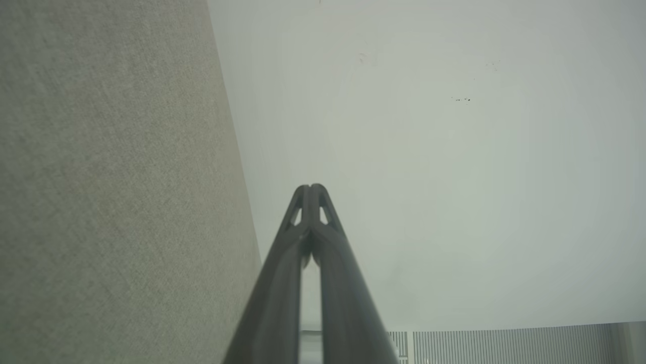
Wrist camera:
How far does the camera sit from point (75, 217)? No need to be exact. Don't use digits. five inches
How far back from the lens is point (480, 18)? No need to be exact. Don't use digits. twenty inches
Please tell me the depth of point (411, 84) as seen from the camera. No need to be exact. Don't use digits. twenty-three inches
I need to know which is nearer the camera, point (220, 340) or point (482, 93). point (220, 340)
What's the distance from my viewpoint to point (466, 51)? No need to be exact. Don't use digits. twenty-one inches
Camera-to-point (481, 90) range? No need to be exact. Don't use digits. twenty-three inches
Next, the distance between point (220, 340) and point (480, 18). No need to be exact. Don't use digits. twenty-nine inches
